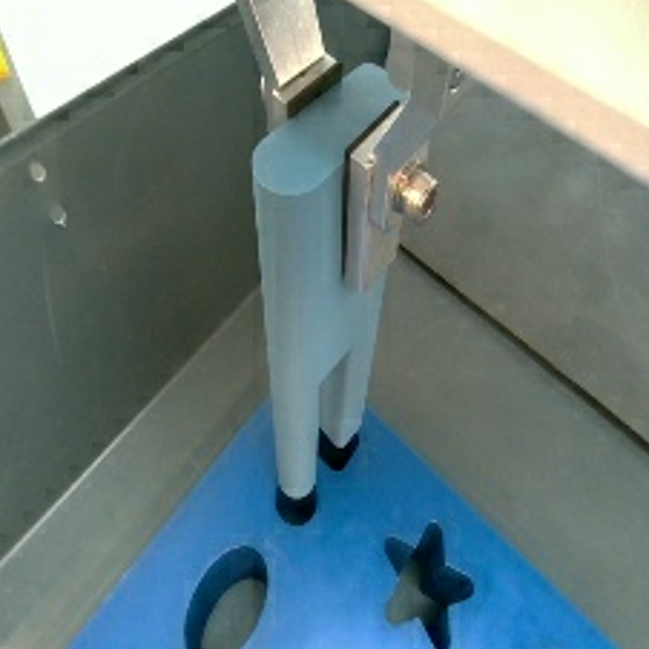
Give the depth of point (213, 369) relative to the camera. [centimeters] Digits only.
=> 32.5
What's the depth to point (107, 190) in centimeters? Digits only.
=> 24.7
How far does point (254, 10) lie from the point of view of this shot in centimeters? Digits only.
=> 11.1
